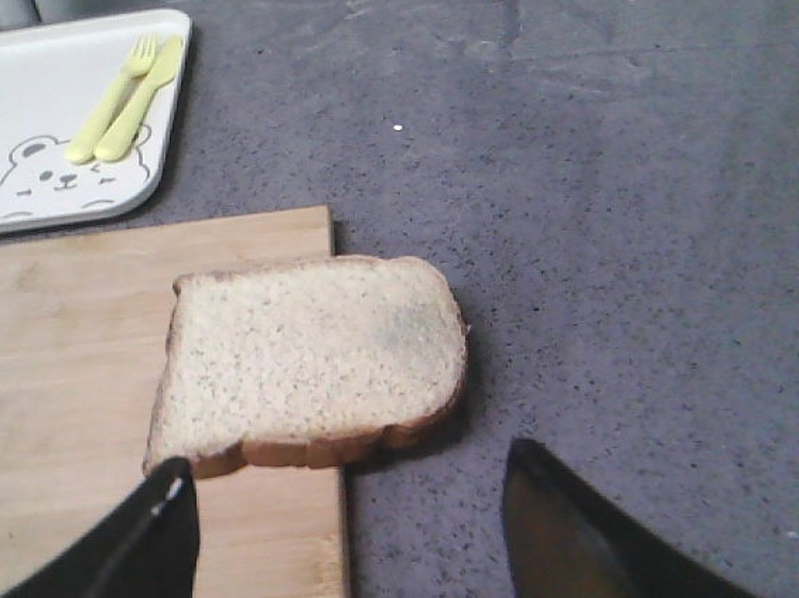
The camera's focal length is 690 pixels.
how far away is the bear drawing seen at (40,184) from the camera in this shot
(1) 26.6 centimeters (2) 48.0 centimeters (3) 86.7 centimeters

(2)

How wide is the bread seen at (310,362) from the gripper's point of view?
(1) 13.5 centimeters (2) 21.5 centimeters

(1)

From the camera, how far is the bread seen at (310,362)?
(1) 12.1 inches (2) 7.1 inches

(1)

